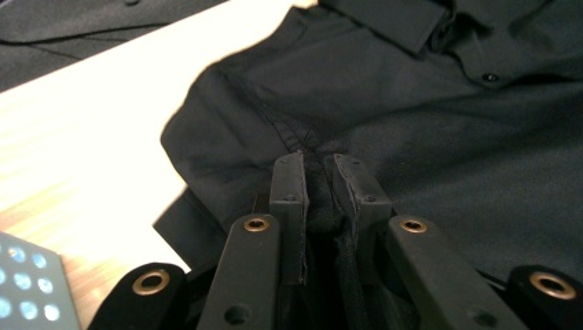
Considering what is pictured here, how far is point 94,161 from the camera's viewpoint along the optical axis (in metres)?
0.22

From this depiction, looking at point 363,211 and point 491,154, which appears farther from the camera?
point 491,154

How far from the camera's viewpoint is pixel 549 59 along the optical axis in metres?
0.22

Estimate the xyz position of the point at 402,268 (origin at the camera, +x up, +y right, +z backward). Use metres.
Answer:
(-0.022, 0.023, -0.062)

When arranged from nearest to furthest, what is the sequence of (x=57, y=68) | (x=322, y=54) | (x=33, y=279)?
1. (x=33, y=279)
2. (x=322, y=54)
3. (x=57, y=68)

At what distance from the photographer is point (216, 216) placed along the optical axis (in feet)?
0.58

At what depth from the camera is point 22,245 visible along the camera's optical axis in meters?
0.16

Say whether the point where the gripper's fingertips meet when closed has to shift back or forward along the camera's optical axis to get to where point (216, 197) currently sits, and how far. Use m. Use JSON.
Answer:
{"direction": "forward", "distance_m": 0.063}

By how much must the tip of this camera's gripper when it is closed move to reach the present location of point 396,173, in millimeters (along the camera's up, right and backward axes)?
(2, 54, -66)

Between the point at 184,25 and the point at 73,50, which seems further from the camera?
the point at 73,50

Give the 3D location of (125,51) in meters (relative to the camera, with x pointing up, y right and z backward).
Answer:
(0.104, -0.152, -0.272)

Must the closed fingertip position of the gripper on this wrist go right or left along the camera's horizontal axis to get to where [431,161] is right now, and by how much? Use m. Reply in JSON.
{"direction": "right", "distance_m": 0.078}

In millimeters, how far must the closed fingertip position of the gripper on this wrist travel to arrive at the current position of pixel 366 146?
88

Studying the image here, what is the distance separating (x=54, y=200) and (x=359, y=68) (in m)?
0.24

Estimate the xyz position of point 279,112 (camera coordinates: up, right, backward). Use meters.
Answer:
(0.037, -0.008, -0.211)

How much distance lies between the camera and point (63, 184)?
0.21 meters

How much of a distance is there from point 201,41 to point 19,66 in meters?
1.38

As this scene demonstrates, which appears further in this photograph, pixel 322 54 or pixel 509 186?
pixel 322 54

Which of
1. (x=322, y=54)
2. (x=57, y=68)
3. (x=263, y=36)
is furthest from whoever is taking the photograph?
(x=57, y=68)

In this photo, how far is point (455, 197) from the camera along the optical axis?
17.0 cm

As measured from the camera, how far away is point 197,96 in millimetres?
214

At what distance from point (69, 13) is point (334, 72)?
1.63 meters

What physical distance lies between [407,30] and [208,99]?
0.17 metres

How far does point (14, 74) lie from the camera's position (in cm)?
115.9

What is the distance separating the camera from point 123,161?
0.21m

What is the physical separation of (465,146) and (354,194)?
5.71 inches

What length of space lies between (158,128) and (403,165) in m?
0.18
